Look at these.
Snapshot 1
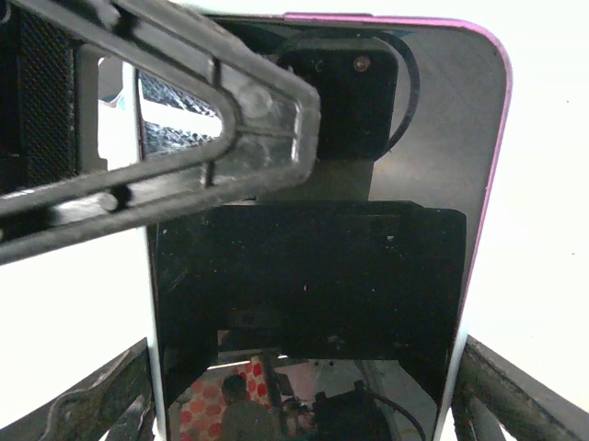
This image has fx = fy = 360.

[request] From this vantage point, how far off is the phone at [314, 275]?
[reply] 8.1 centimetres
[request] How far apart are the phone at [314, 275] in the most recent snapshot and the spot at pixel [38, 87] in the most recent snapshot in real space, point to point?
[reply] 8.4 centimetres
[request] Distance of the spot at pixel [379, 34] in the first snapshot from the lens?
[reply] 6.9 centimetres
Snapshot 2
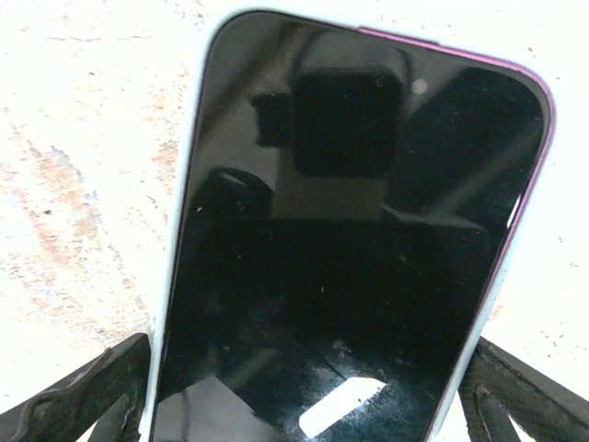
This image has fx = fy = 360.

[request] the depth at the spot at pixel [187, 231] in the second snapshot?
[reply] 8.8 centimetres
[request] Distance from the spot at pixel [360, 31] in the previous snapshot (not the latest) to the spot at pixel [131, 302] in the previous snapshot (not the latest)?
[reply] 27.1 centimetres
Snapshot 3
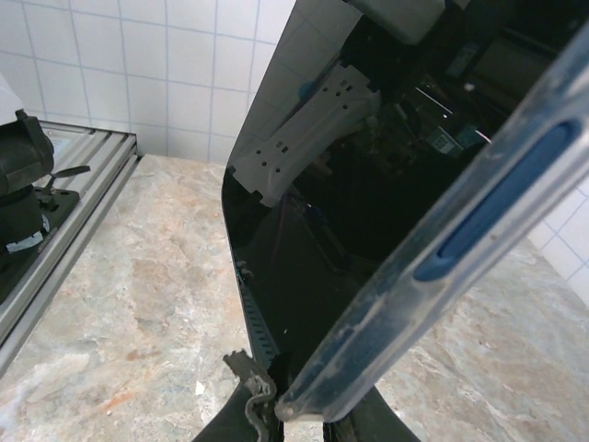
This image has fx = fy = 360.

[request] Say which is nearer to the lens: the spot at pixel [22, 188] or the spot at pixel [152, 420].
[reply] The spot at pixel [152, 420]
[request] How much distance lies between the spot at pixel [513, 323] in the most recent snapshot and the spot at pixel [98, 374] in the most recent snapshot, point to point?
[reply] 48.6 centimetres
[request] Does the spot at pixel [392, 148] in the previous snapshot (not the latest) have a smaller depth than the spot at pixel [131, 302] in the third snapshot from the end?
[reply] Yep
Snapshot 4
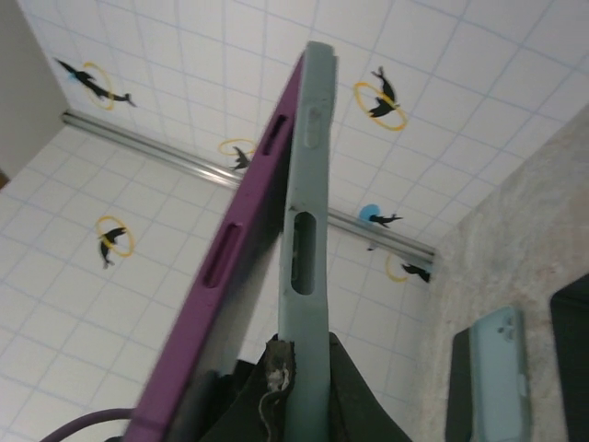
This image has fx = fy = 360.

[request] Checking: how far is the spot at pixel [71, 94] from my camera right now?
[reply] 83.8 centimetres
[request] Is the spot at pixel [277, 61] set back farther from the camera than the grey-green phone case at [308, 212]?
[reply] Yep
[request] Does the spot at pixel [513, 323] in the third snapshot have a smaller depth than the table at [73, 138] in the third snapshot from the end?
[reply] Nope
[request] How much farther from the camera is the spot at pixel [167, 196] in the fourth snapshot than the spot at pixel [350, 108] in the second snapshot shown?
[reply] 75.6 centimetres
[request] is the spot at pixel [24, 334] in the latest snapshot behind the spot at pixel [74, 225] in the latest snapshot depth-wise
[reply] Nope
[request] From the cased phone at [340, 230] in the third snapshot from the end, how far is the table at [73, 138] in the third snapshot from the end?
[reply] 6.7 centimetres
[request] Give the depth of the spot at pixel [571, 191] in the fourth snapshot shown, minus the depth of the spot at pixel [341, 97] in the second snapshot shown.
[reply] 33.3 centimetres
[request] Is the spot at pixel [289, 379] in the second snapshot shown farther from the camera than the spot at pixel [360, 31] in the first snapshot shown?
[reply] Yep
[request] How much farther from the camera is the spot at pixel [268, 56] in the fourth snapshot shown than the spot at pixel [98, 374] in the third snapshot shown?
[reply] 26.1 centimetres
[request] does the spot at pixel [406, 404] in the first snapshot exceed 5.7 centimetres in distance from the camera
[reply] Yep
